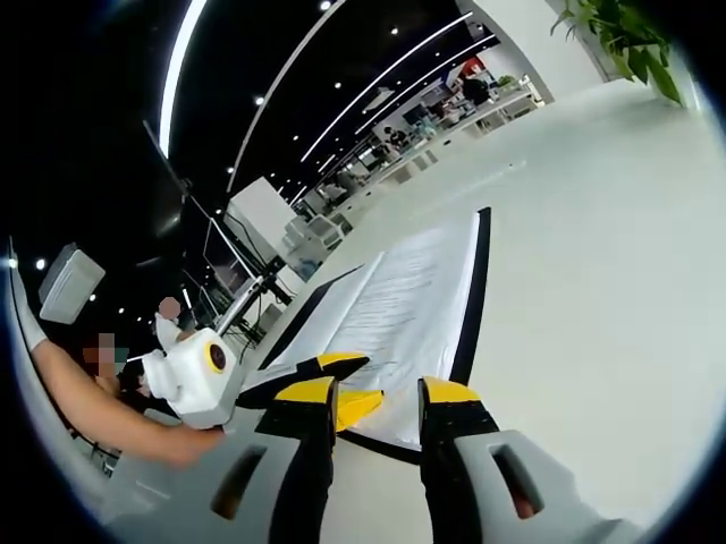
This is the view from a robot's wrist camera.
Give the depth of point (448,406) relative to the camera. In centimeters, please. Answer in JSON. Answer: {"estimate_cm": 8.3}
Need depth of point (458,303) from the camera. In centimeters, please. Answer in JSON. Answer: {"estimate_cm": 19.8}
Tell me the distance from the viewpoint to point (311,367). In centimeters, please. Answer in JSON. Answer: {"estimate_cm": 21.2}
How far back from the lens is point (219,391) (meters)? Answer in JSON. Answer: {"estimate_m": 0.145}
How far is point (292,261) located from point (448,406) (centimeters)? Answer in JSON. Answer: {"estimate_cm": 459.4}
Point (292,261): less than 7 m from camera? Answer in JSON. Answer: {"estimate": true}
